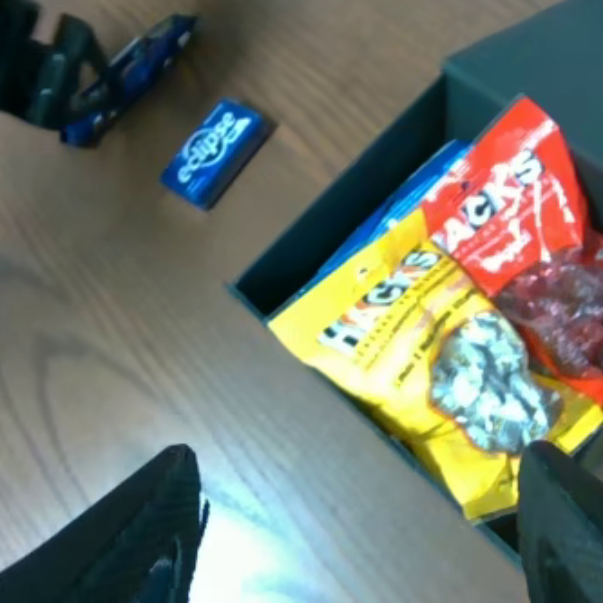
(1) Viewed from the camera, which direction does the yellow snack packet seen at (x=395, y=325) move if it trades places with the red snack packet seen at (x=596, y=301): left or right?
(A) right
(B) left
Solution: A
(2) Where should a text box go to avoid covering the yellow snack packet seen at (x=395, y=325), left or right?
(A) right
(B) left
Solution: B
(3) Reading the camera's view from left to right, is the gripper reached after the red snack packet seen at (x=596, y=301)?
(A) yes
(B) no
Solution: B
